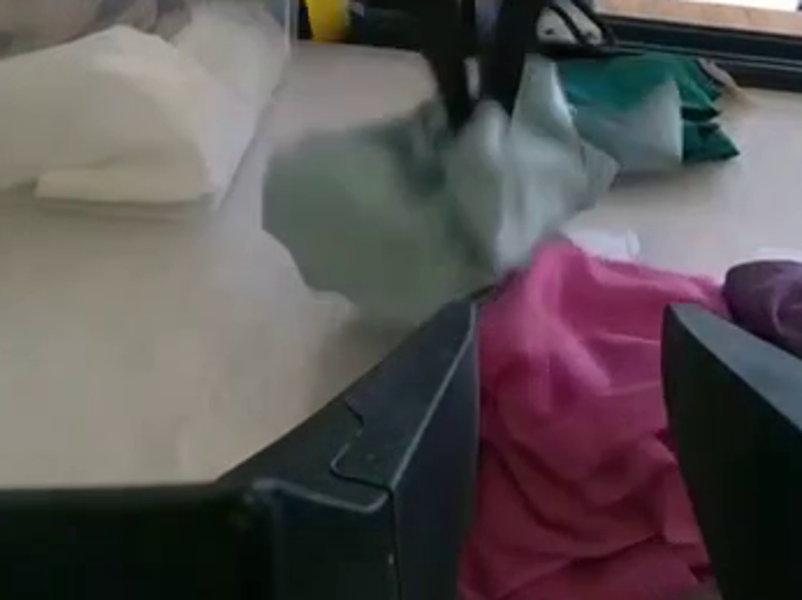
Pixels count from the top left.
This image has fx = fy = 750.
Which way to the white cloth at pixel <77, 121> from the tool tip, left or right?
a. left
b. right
a

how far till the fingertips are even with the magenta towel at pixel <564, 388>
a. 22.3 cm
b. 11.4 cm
b

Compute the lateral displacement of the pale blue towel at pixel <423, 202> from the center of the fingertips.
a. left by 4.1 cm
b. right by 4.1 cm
a

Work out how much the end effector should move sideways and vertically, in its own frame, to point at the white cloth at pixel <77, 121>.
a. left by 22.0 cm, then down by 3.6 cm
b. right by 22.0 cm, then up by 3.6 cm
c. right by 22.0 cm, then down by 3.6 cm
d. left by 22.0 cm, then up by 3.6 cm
a

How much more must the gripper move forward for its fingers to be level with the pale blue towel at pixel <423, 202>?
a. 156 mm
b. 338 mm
a

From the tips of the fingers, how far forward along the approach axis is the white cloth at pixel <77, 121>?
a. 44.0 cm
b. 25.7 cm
b

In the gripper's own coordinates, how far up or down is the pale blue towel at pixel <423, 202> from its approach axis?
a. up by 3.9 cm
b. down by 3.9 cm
b

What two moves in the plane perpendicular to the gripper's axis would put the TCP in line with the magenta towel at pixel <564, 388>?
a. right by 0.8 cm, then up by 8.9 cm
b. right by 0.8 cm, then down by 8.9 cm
b

